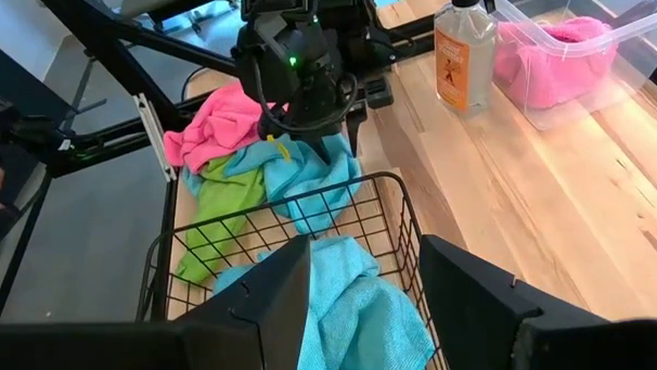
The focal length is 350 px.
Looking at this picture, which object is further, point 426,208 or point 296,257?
point 426,208

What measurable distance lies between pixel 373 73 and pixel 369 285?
1.346 feet

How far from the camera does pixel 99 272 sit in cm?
167.6

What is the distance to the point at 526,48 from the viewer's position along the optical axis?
40.3 cm

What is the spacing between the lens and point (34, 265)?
5.971 ft

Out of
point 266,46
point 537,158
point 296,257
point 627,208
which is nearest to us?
point 296,257

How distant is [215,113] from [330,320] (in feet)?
1.30

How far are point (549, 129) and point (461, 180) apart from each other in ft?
0.47

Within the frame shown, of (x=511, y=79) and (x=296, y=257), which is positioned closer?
(x=296, y=257)

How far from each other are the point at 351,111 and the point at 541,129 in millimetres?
266

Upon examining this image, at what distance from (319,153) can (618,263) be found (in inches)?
14.86

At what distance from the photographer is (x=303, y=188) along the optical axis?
50.0cm

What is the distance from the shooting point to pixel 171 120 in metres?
0.65

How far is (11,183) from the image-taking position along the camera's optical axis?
6.753 feet

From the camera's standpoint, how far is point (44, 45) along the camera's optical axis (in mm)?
2898

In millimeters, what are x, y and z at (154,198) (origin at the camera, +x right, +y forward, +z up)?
(-909, 1853, -68)

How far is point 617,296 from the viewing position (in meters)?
0.35

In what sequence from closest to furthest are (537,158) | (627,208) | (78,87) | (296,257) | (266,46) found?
1. (296,257)
2. (266,46)
3. (627,208)
4. (537,158)
5. (78,87)

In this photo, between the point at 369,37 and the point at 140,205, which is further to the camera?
the point at 140,205

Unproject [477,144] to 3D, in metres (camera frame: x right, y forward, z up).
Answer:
(0.212, 0.494, 0.057)

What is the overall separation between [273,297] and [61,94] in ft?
11.26

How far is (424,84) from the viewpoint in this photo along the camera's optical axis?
0.59 metres

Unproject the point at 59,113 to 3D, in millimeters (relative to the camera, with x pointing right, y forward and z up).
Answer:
(-1832, 2418, 486)
